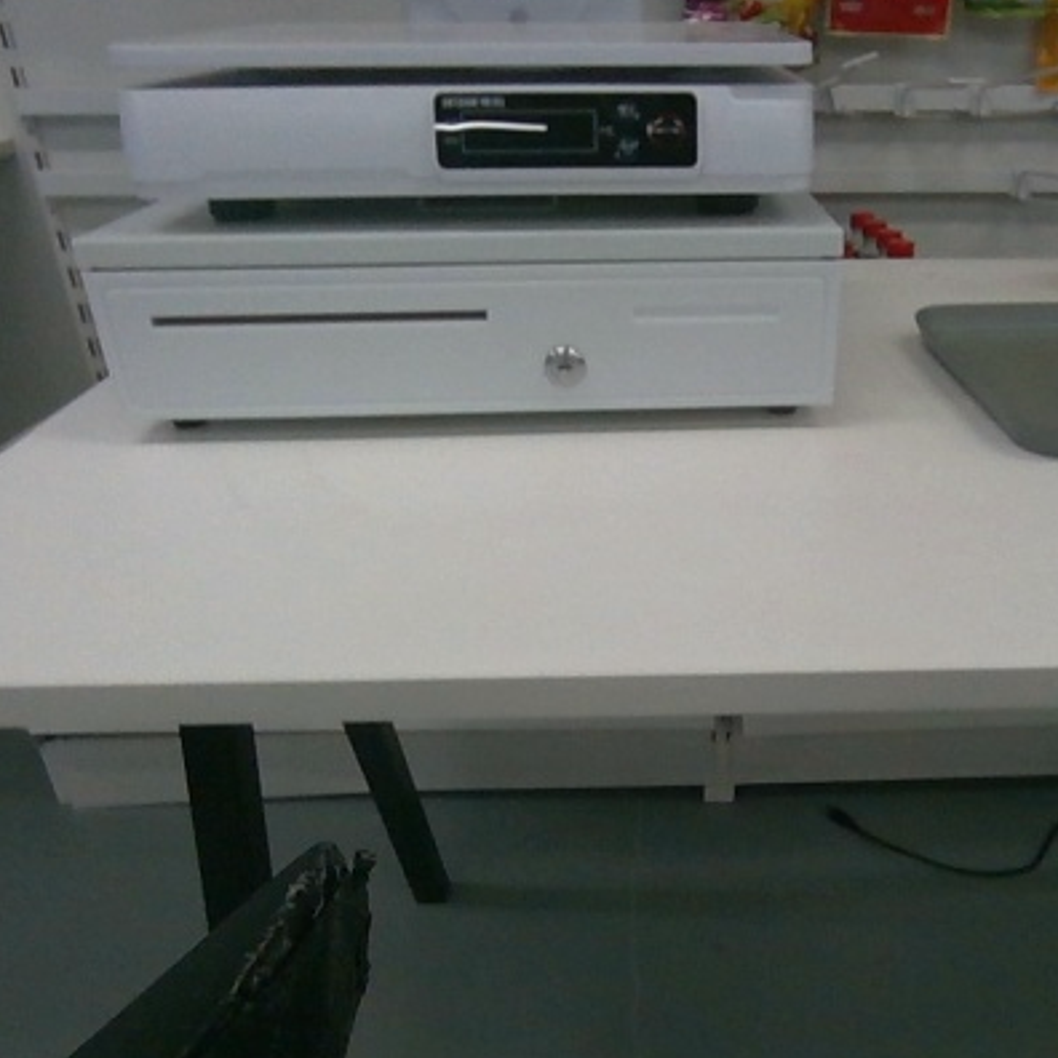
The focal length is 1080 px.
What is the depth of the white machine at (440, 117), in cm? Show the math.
True size ≈ 35.3 cm
Edges: (125, 123), (811, 112)
Size in pixels = √((811 − 125)² + (123 − 112)²) = 686 px
Depth = focal length × true size / size in pixels = 1080 × 35.3 / 686 = 55.6 cm
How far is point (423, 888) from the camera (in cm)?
130.2
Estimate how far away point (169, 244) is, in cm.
56.5
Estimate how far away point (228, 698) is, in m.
0.412
